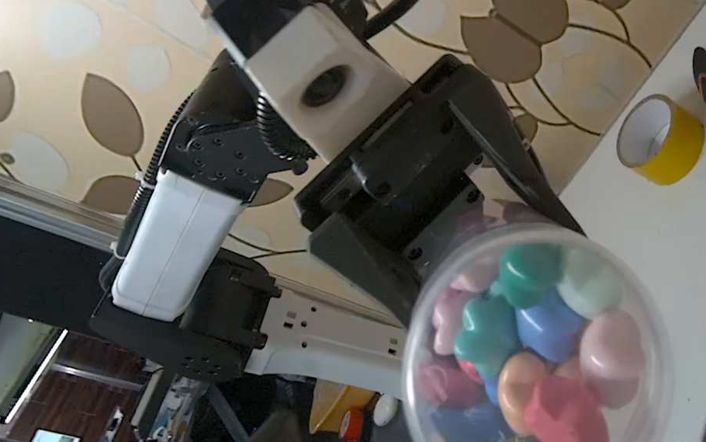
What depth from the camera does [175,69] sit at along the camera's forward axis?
772 millimetres

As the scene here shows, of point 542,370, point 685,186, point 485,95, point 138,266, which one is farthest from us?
point 685,186

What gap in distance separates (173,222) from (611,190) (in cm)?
50.7

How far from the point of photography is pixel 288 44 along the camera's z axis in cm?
18.2

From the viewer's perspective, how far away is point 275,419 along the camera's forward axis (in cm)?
10.3

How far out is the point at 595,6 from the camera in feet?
2.12

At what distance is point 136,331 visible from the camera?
0.51 m

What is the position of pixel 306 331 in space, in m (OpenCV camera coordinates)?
(-0.038, 0.100, 0.574)

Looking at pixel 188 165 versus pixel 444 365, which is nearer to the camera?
pixel 444 365

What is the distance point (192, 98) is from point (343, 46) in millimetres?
211

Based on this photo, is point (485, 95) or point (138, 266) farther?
point (138, 266)

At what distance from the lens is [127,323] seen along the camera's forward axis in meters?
0.51

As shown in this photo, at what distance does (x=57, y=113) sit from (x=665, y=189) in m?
0.81

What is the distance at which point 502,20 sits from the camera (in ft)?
2.21

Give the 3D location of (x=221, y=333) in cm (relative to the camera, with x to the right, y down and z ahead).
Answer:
(-11.0, 9.1, 53.8)

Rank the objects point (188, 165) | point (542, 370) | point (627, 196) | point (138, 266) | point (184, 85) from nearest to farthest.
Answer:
1. point (542, 370)
2. point (188, 165)
3. point (138, 266)
4. point (627, 196)
5. point (184, 85)

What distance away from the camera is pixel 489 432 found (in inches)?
5.10

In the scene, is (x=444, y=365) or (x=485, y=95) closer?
(x=444, y=365)

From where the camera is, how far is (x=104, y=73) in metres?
0.79

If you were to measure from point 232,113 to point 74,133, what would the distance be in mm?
588

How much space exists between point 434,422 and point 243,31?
13.2 centimetres

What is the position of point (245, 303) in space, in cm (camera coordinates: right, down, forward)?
(-9.4, 6.9, 55.7)

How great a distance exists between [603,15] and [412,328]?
680 millimetres
